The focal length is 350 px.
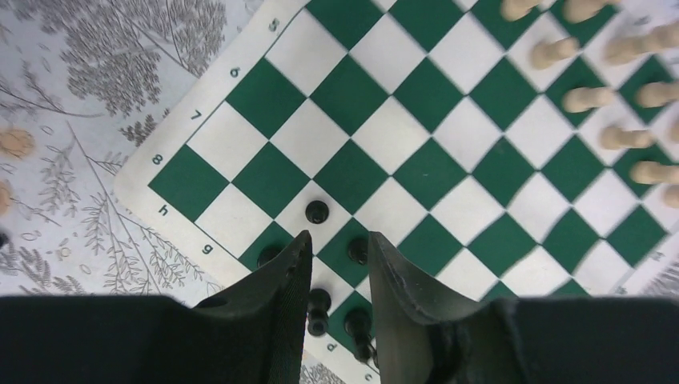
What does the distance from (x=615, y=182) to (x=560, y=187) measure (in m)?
0.042

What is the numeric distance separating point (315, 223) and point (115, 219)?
0.130m

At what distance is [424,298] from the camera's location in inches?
3.00

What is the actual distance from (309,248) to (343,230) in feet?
0.327

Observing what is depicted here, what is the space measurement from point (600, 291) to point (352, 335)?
0.190 m

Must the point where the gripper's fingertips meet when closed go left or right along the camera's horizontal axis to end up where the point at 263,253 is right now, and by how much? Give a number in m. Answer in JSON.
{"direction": "left", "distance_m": 0.052}

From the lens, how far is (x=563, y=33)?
0.744ft

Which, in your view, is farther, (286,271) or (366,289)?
(366,289)

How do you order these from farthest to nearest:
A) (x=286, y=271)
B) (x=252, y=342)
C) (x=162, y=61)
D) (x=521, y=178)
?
(x=521, y=178)
(x=162, y=61)
(x=286, y=271)
(x=252, y=342)

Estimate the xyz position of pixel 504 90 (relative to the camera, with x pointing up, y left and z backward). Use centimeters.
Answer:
(7.0, -10.8, -22.9)

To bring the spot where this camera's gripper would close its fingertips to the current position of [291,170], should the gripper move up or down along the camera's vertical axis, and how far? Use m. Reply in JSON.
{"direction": "up", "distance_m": 0.035}

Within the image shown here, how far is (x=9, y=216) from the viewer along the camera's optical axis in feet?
0.717

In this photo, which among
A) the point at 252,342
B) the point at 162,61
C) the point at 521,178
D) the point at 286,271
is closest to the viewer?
the point at 252,342

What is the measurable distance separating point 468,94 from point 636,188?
0.145 metres

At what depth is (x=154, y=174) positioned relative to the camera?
221mm

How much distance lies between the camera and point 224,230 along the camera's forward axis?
229 mm

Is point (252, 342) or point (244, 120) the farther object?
point (244, 120)

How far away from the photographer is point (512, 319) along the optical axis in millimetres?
32

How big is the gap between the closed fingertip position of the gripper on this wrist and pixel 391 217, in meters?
0.093

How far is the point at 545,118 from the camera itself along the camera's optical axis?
0.769 feet

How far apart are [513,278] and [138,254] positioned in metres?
0.262

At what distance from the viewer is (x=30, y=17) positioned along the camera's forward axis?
8.00 inches

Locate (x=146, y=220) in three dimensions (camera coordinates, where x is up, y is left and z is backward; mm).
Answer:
(-16, 128, -224)

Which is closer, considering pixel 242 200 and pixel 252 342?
pixel 252 342

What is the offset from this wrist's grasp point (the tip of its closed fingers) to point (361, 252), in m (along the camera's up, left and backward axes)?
(-0.019, -0.013, -0.082)

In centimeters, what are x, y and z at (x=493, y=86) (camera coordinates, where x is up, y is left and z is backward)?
(7.2, -10.0, -22.8)

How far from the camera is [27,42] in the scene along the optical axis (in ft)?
0.672
